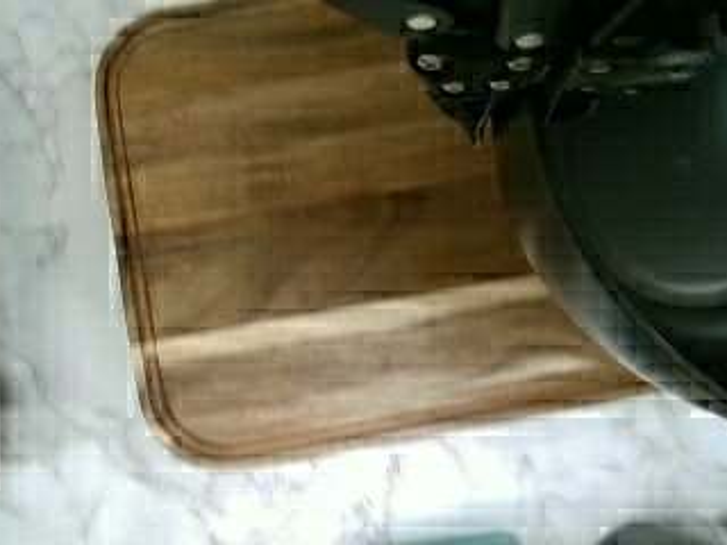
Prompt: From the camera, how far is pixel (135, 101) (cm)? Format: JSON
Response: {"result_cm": 46.3}

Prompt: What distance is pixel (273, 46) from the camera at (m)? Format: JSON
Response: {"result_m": 0.470}

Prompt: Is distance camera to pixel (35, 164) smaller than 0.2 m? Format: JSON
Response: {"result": false}

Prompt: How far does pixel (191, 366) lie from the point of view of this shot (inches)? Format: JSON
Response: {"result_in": 17.5}

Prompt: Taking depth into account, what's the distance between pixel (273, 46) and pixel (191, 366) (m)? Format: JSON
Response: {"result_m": 0.218}

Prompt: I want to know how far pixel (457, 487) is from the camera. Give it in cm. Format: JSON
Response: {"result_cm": 45.3}

